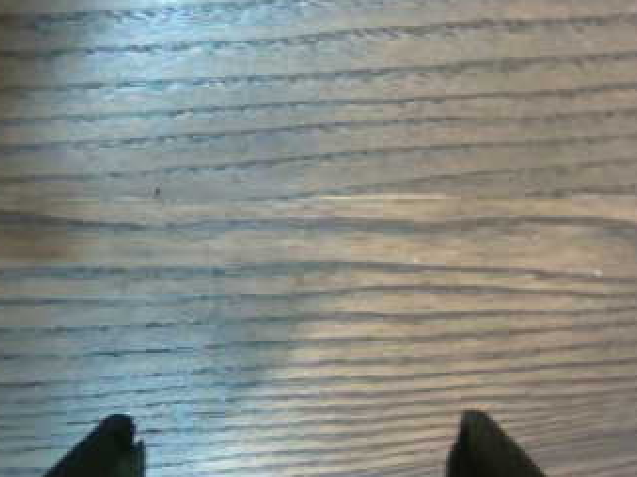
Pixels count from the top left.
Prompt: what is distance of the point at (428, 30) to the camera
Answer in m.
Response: 0.127 meters.

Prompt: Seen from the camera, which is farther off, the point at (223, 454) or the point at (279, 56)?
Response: The point at (223, 454).

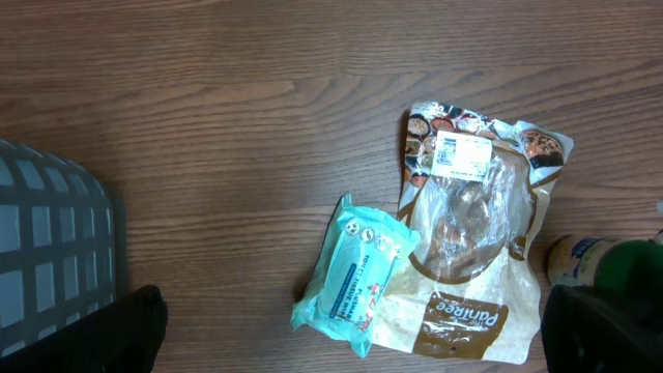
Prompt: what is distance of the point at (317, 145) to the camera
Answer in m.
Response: 0.322 meters.

